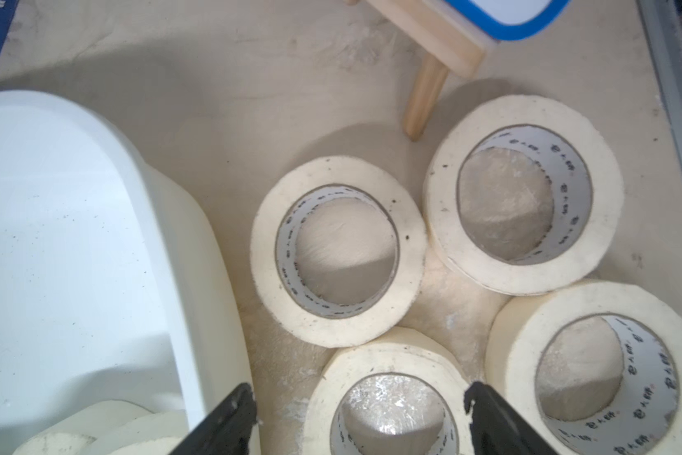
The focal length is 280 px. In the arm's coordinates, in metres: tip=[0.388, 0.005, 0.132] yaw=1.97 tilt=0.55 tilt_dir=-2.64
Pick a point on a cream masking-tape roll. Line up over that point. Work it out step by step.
Cream masking-tape roll: pixel (403, 352)
Going straight down, the gripper lands at: (374, 343)
Error right in the image ~ 0.018 m
Error up in the image ~ -0.006 m
Image right, in the arm's axes = (cos(yaw), sin(yaw)) = (cos(1.97), sin(1.97)) = (-0.389, 0.921)
Image up, in the arm's axes = (-sin(yaw), cos(yaw)) = (-0.921, -0.389)
Move = error right * image right + error up * image up = 0.018 * (-0.389, 0.921) + (-0.006) * (-0.921, -0.389) = (-0.001, 0.019) m
Target = tip + move = (0.388, 0.005) + (-0.001, 0.019) = (0.387, 0.024) m
Length of the move = sqrt((-0.001)**2 + 0.019**2) = 0.019 m
Lined up before the move (within 0.02 m)? 0.019 < 0.02, so yes
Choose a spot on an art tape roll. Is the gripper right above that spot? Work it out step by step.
Art tape roll: pixel (535, 126)
Going straight down, the gripper lands at: (374, 343)
Error right in the image ~ 0.099 m
Error up in the image ~ 0.126 m
Image right, in the arm's axes = (cos(yaw), sin(yaw)) = (cos(1.97), sin(1.97)) = (-0.389, 0.921)
Image up, in the arm's axes = (-sin(yaw), cos(yaw)) = (-0.921, -0.389)
Move = error right * image right + error up * image up = 0.099 * (-0.389, 0.921) + 0.126 * (-0.921, -0.389) = (-0.155, 0.042) m
Target = tip + move = (0.388, 0.005) + (-0.155, 0.042) = (0.233, 0.047) m
Length of the move = sqrt((-0.155)**2 + 0.042**2) = 0.161 m
Lined up (within 0.02 m)? 0.161 >= 0.02, so no
